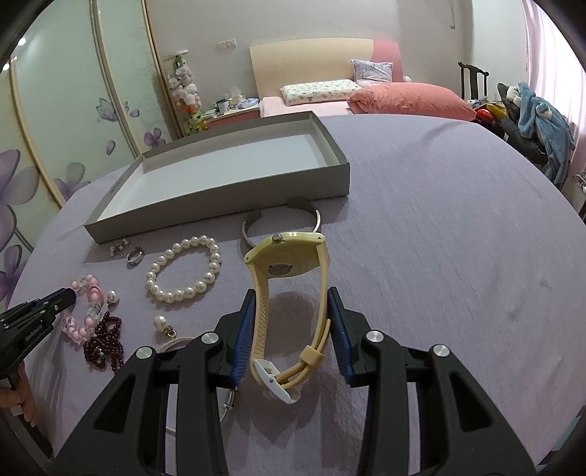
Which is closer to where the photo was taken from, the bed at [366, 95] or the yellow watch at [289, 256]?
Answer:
The yellow watch.
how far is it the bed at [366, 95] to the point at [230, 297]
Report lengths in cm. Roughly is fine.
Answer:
About 129 cm.
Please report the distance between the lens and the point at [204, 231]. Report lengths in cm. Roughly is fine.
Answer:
About 21 cm.
